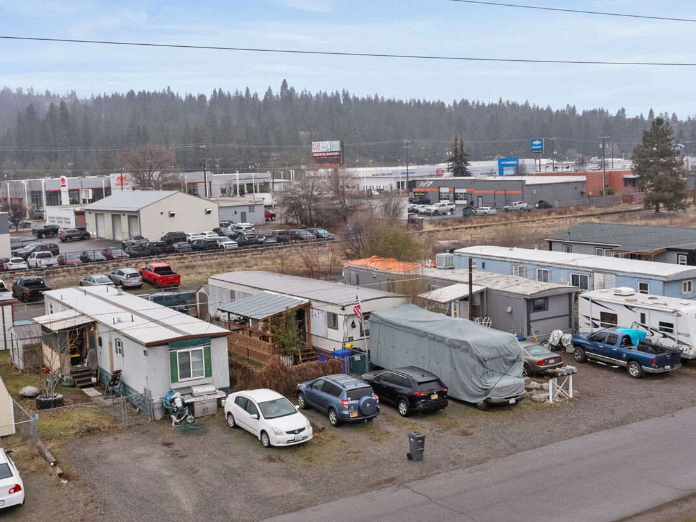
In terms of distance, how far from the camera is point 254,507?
16484 mm

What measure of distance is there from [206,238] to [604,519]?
46.0 m

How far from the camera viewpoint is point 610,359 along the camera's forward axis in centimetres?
2722

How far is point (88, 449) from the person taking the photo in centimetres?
1999

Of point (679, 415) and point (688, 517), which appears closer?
point (688, 517)

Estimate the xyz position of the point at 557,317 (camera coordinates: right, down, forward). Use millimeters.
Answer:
(8276, 2259, 31352)

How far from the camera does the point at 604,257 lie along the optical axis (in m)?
36.7

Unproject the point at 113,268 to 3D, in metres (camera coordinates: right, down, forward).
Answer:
(-14.77, 0.48, 49.18)

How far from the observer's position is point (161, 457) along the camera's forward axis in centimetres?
1947

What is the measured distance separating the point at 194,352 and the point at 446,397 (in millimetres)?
7596

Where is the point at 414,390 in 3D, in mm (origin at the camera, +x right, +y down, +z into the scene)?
(1872, 3715, 22515)

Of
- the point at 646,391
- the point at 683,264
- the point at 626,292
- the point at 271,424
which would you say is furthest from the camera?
the point at 683,264

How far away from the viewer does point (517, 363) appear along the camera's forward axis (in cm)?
2398

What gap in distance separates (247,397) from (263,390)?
68 cm

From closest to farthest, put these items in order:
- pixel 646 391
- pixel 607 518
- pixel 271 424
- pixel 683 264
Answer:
pixel 607 518, pixel 271 424, pixel 646 391, pixel 683 264

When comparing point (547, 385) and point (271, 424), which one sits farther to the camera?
point (547, 385)

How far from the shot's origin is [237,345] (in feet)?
94.0

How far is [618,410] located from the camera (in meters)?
22.9

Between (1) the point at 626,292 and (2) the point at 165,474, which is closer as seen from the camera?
(2) the point at 165,474

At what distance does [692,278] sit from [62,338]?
2478cm

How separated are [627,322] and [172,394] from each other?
16.7 meters

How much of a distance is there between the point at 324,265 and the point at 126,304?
19.4 metres

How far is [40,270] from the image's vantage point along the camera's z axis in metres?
48.0
